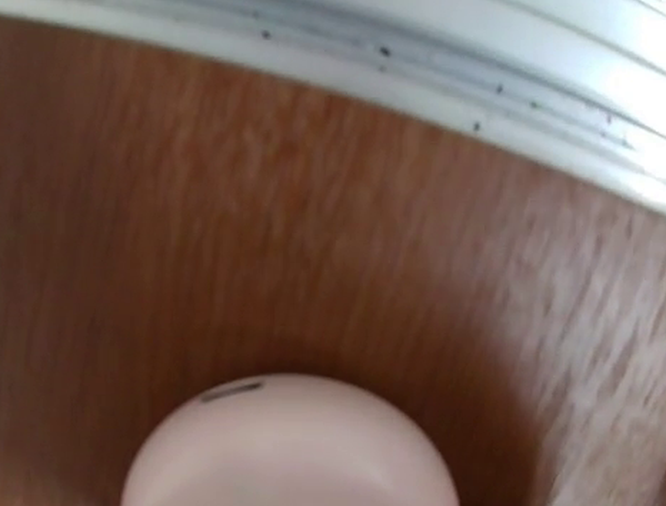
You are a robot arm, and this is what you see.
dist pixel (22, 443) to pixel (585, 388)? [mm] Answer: Between pixel (22, 443) and pixel (585, 388), the distance is 96 millimeters.
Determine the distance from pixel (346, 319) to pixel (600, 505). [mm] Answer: Measured in 3D, the distance from pixel (346, 319) to pixel (600, 505) is 57 millimeters.
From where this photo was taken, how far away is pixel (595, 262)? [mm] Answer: Looking through the camera, pixel (595, 262) is about 81 millimeters away.
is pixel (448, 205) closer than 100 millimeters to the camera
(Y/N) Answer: Y
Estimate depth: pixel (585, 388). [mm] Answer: From where the picture was taken, pixel (585, 388) is about 85 millimeters away.
